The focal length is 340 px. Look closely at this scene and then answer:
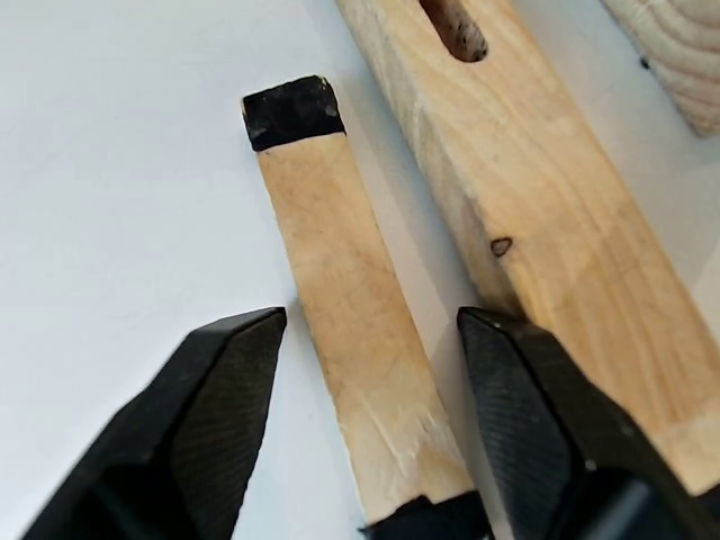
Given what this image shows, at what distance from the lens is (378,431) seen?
3.36 inches

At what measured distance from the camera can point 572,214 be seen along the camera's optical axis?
3.39 inches

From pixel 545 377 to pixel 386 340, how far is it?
4.1cm

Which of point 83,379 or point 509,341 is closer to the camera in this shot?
point 509,341

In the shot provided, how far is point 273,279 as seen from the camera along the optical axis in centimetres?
11.0

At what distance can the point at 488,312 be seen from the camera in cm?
8.9

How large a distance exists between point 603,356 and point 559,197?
0.04 m

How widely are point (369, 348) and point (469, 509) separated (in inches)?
1.74

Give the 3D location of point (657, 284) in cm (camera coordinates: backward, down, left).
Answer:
(-8.3, -0.3, -7.1)

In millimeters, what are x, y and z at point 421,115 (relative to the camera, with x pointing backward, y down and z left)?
(-97, -51, -15)

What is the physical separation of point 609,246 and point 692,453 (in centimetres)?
5.0

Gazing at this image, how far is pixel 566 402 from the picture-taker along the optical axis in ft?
0.18

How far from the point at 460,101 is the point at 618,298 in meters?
0.07

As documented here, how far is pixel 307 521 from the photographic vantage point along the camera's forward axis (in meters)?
0.09

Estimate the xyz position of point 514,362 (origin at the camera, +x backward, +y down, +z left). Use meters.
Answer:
(-0.065, 0.013, -0.028)

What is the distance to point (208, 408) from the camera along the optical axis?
61 mm

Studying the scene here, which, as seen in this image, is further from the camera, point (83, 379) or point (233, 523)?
point (83, 379)

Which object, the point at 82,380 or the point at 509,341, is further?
the point at 82,380

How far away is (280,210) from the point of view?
10.1 centimetres

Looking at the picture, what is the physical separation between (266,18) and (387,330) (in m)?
0.13

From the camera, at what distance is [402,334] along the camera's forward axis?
0.299ft
